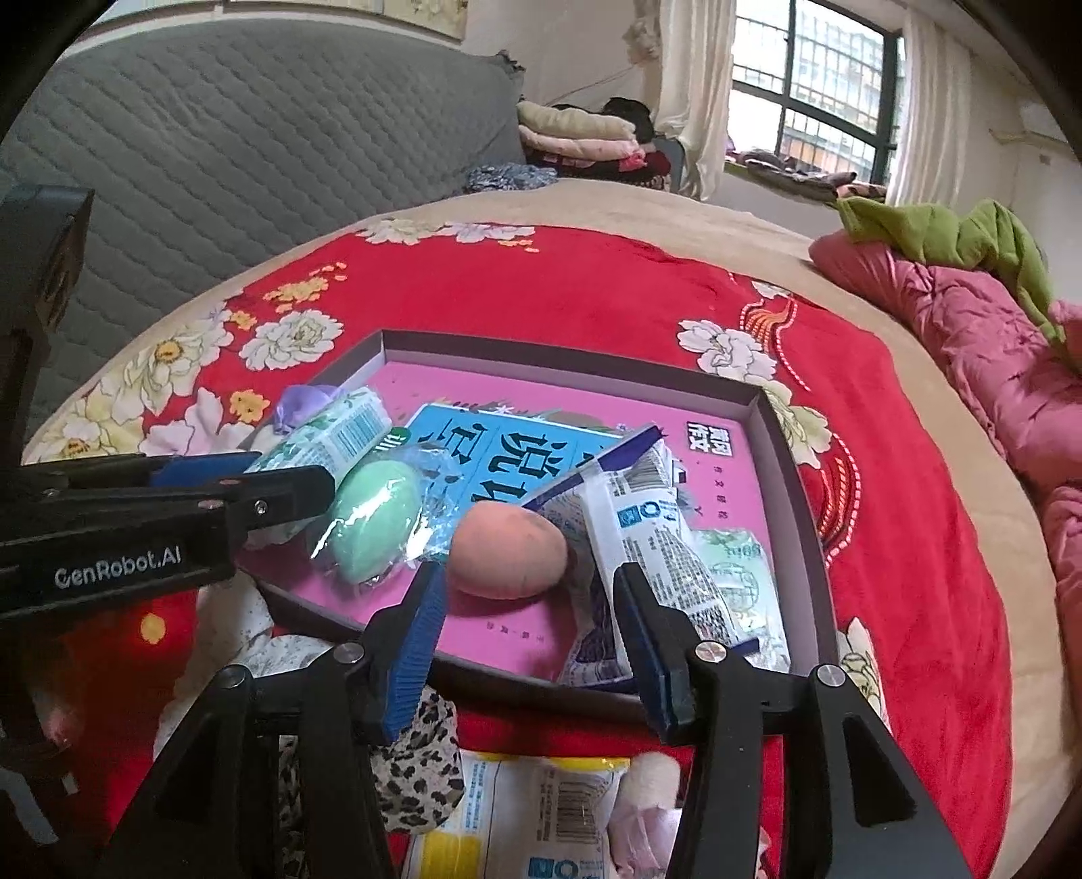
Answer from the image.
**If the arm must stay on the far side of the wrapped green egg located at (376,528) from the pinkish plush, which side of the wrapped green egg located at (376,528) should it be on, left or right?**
left

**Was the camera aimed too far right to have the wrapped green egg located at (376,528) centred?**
yes

